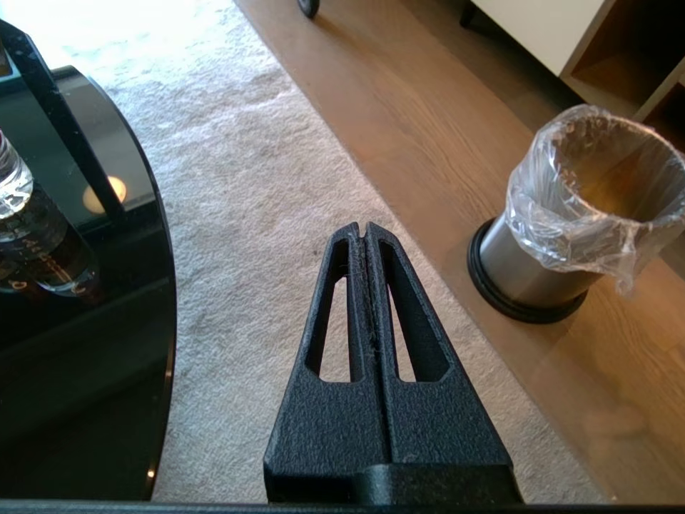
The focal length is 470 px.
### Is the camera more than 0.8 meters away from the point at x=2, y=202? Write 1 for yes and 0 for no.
0

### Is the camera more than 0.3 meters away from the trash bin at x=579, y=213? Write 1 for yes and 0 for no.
1

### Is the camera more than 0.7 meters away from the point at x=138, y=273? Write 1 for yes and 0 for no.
0

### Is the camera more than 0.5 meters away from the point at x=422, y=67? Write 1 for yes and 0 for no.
1

